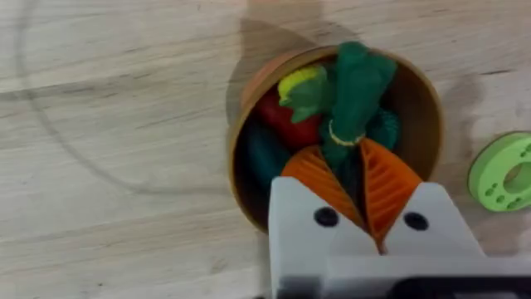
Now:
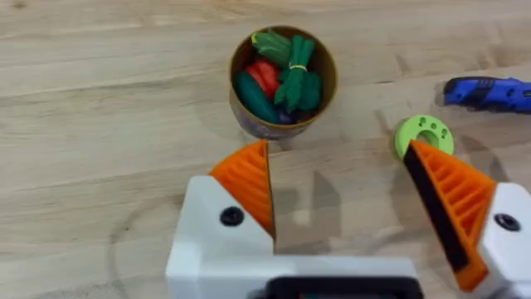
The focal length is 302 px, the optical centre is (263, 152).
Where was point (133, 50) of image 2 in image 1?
[67, 85]
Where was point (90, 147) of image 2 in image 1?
[26, 240]
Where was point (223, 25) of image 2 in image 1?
[240, 34]
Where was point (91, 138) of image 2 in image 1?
[25, 228]
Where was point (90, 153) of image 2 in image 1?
[30, 247]
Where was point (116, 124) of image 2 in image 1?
[62, 207]
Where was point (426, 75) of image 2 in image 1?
out of view
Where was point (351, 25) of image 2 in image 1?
[485, 31]
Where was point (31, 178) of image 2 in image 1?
out of view
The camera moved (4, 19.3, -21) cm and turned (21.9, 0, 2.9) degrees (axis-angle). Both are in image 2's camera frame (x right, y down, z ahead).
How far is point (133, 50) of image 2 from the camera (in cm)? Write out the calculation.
Same point in image 1: (67, 85)
Lens distortion: small
Without the rotation = (67, 85) rotated by (-21.9, 0, -2.9) degrees = (68, 212)
Disparity in y = 212 - 50 = 162 px
Pixels from centre = 212 - 152 = 60 px
Depth = (focal length × move down - pixels from centre × move ahead) / disparity = (302 × 19.3 - 60 × (-21)) / 162 = (5828.6 - (-1260)) / 162 = 7088.6 / 162 = 43.8 cm
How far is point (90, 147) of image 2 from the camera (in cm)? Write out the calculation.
Same point in image 1: (26, 240)
Lens distortion: small
Without the rotation = (26, 240) rotated by (-21.9, 0, -2.9) degrees = (-20, 406)
Disparity in y = 406 - 147 = 259 px
Pixels from centre = 406 - 152 = 254 px
Depth = (focal length × move down - pixels from centre × move ahead) / disparity = (302 × 19.3 - 254 × (-21)) / 259 = (5828.6 - (-5334)) / 259 = 11162.6 / 259 = 43.1 cm
